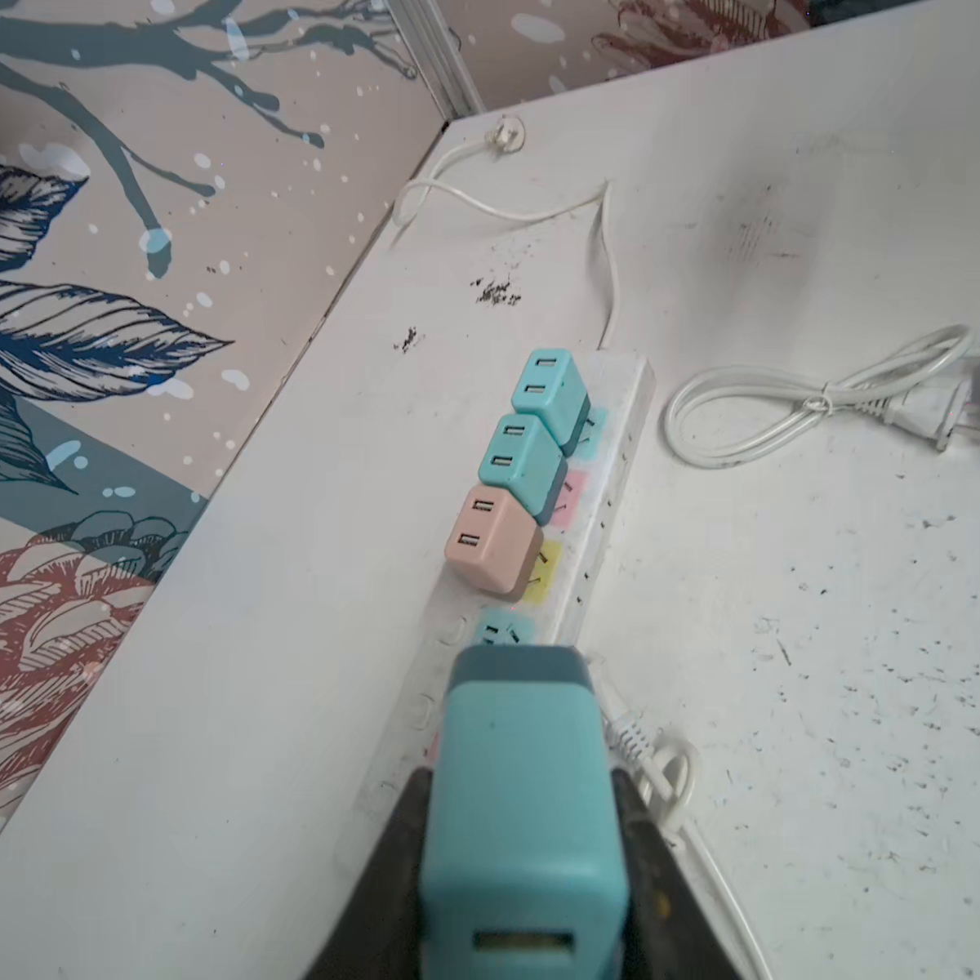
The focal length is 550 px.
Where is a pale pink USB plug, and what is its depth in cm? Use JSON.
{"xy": [497, 536], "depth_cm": 27.0}
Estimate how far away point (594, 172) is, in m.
0.51
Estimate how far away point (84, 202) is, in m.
0.46
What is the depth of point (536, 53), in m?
0.65
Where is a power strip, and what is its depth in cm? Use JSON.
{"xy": [465, 617], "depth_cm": 30.6}
